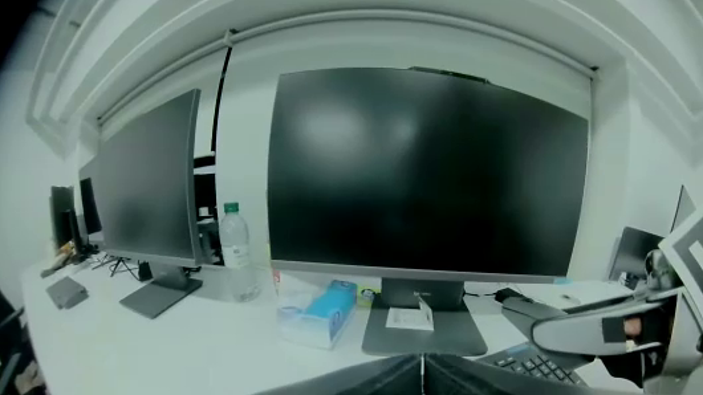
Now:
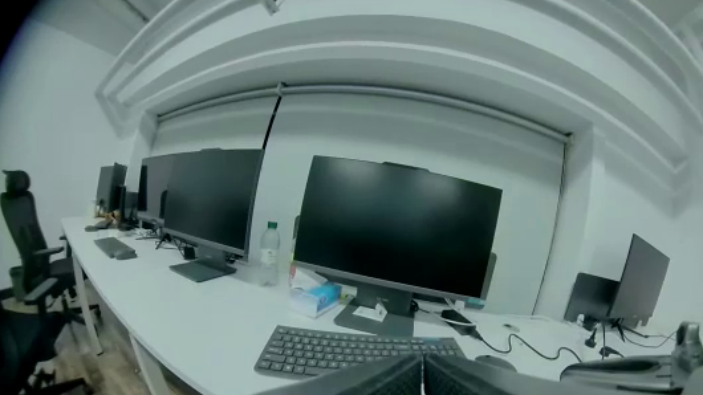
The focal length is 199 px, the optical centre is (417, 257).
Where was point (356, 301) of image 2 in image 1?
[381, 300]
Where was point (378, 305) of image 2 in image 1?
[421, 303]
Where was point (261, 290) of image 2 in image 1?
[240, 309]
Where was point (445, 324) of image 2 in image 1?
[502, 312]
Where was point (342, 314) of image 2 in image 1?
[371, 331]
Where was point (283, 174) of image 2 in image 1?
[244, 140]
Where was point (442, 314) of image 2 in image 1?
[496, 297]
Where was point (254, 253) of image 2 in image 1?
[228, 249]
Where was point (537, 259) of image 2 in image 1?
hidden
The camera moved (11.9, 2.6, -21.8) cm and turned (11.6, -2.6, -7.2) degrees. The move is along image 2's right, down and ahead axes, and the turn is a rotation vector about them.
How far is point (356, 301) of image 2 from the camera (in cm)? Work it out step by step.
In image 1: (381, 300)
Lens distortion: small
Corrected for the turn = (381, 300) rotated by (-11.6, 2.6, 7.2) degrees = (380, 339)
Disparity in y = 339 - 301 = 38 px
Pixels from centre = 339 - 257 = 82 px
Depth = (focal length · move down - pixels from centre · move ahead) / disparity = (199 · 2.6 - 82 · (-21.8)) / 38 = (517.4 - (-1787.6)) / 38 = 2305 / 38 = 60.7 cm
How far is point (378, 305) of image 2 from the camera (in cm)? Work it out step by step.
In image 1: (421, 303)
Lens distortion: small
Corrected for the turn = (421, 303) rotated by (-11.6, 2.6, 7.2) degrees = (422, 349)
Disparity in x = 422 - 378 = 44 px
Pixels from centre = 422 - 417 = 5 px
Depth = (focal length · move right - pixels from centre · move ahead) / disparity = (199 · 11.9 - 5 · (-21.8)) / 44 = (2368.1 - (-109)) / 44 = 2477.1 / 44 = 56.3 cm
